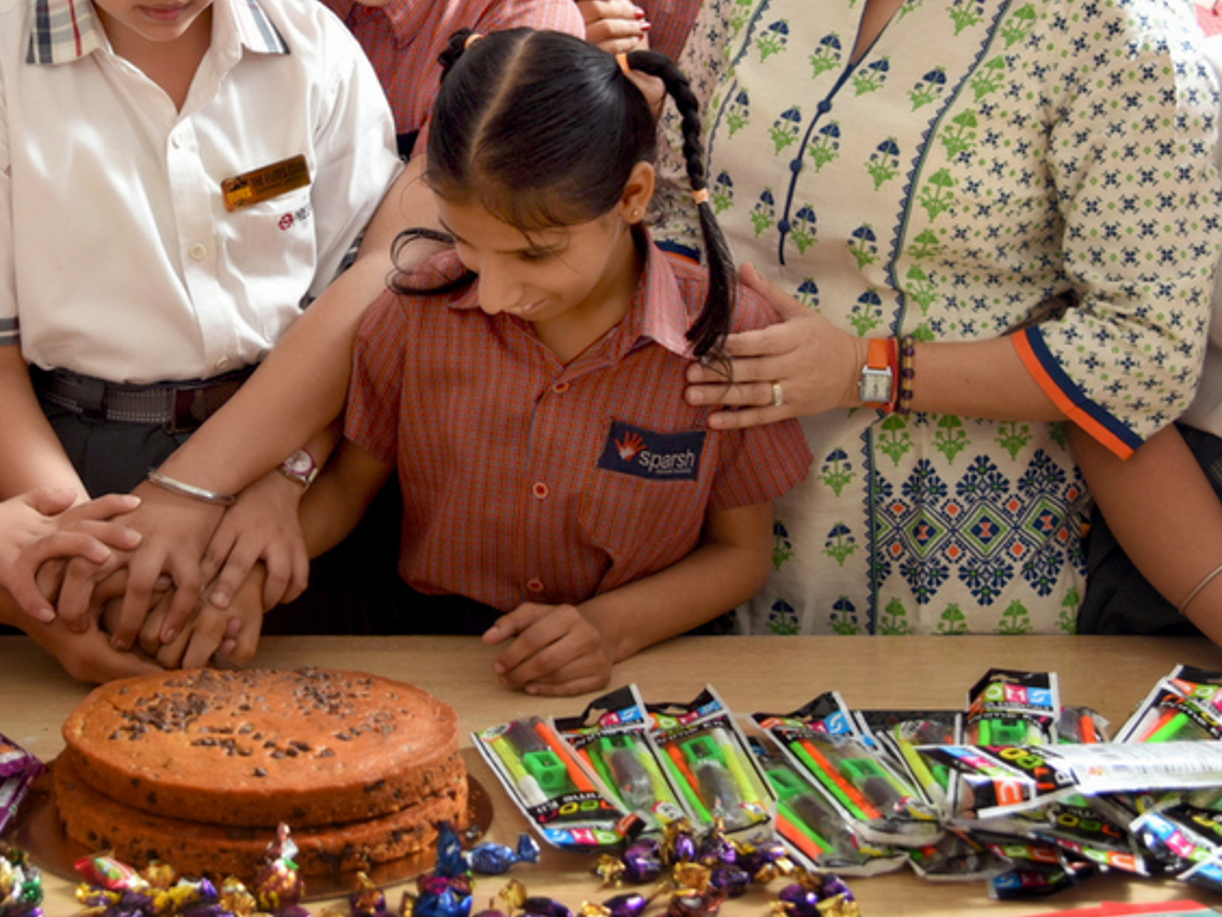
Input: What distance is there between the girl in white school shirt at (x=133, y=150) and the woman in green printed kurta at (x=958, y=170) (feet)?
Output: 1.9 feet
Input: Report the depth value at the woman in green printed kurta at (x=958, y=170). (Unit: feet)
Output: 5.2 feet
